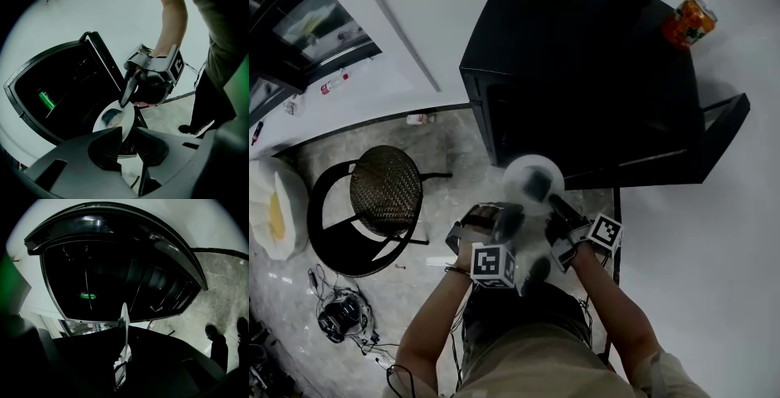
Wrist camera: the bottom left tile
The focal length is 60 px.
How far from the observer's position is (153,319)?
1.184 ft

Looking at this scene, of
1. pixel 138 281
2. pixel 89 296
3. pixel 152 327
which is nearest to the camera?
pixel 89 296

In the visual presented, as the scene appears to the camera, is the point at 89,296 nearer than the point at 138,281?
Yes

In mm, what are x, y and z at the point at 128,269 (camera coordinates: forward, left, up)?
(385, -16, 194)

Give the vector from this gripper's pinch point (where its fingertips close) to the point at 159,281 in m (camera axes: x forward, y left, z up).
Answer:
(0.424, -0.326, 0.218)

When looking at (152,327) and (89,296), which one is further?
(152,327)

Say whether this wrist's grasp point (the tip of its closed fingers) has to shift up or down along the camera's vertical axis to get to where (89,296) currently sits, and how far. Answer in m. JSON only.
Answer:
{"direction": "up", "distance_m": 0.059}

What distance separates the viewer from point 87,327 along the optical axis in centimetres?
105.0

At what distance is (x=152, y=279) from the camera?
0.504 metres

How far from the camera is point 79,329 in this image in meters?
1.004

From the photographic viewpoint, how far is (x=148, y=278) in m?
0.480

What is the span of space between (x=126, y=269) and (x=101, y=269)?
0.546 feet

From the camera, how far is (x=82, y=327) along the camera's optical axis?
102.0 cm

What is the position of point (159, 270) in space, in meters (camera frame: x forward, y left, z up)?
(0.459, -0.295, 0.247)

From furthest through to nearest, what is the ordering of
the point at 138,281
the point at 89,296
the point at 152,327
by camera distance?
the point at 152,327 → the point at 138,281 → the point at 89,296

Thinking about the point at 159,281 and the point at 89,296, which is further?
the point at 159,281

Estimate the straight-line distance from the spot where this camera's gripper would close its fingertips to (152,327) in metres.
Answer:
1.131

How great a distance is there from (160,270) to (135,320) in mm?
478

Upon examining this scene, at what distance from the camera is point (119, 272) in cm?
38.7

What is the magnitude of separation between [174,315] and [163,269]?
431 millimetres

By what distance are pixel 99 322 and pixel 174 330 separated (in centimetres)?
86.1

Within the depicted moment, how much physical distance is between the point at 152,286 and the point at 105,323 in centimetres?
51.6

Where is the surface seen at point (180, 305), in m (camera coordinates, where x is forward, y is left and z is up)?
(0.479, -0.552, -0.086)

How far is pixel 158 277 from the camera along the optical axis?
50.7 centimetres

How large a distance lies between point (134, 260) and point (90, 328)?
4.768 ft

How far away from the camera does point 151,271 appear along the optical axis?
44.6 cm
